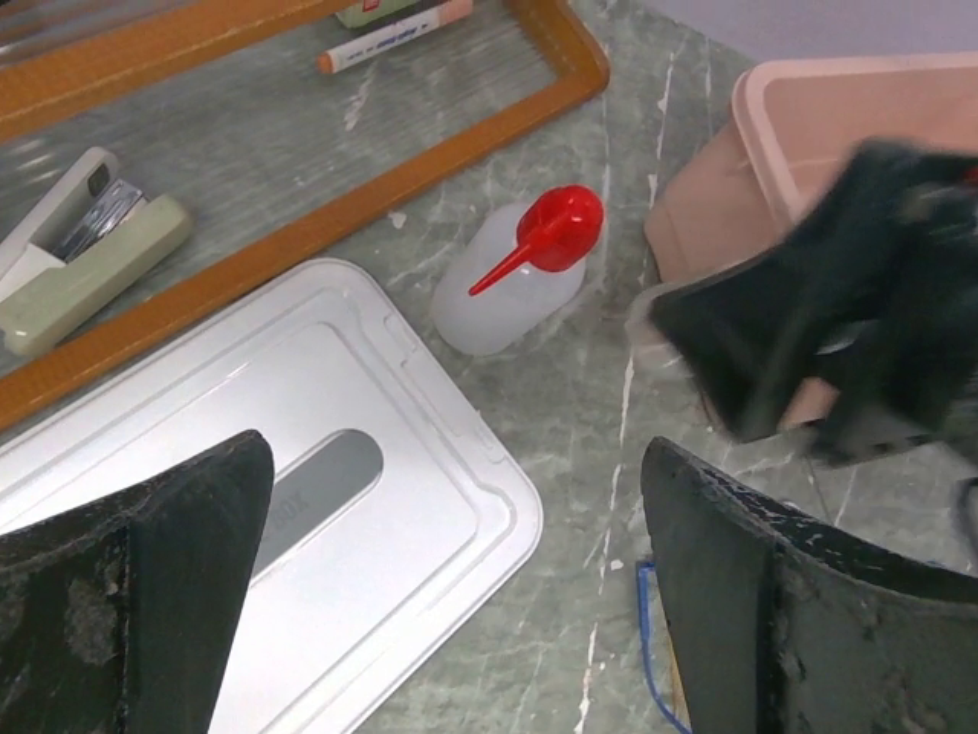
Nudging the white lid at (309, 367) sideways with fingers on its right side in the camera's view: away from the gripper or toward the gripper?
Away from the gripper.

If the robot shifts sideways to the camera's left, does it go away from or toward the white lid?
Toward.

